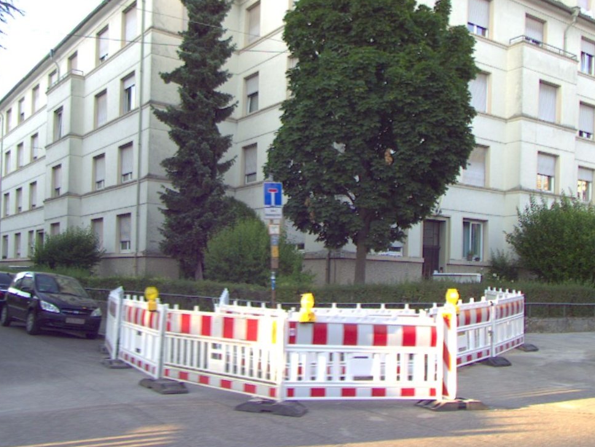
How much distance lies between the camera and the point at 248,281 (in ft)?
48.7

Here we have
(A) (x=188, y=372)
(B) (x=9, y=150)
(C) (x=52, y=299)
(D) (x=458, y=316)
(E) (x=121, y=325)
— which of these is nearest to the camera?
(A) (x=188, y=372)

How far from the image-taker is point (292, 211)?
656 inches

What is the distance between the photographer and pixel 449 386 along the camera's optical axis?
7.71m

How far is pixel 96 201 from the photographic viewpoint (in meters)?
28.7

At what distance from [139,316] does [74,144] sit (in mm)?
24428

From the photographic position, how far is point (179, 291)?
14950mm

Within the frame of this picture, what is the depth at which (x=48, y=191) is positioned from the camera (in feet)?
107

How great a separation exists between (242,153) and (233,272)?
1328 cm

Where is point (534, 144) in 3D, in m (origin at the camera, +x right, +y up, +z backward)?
(10.16, 3.21, -27.84)

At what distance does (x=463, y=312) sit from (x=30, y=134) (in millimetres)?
35596

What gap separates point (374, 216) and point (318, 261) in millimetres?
6246

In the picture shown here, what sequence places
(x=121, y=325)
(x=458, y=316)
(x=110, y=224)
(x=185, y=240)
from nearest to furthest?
(x=121, y=325), (x=458, y=316), (x=185, y=240), (x=110, y=224)

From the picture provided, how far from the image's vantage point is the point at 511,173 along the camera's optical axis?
27.1 metres

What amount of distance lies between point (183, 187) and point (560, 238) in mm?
13827

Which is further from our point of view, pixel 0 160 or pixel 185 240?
pixel 0 160

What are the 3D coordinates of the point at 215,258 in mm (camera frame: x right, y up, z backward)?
(-2099, -854, -15140)

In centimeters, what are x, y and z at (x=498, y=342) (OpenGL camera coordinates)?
(374, -215, -1172)

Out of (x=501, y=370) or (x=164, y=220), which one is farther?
(x=164, y=220)

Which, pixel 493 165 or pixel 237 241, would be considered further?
pixel 493 165

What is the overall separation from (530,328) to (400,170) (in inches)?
210

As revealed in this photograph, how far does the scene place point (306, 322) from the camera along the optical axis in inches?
281

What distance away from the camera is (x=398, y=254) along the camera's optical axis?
23342mm
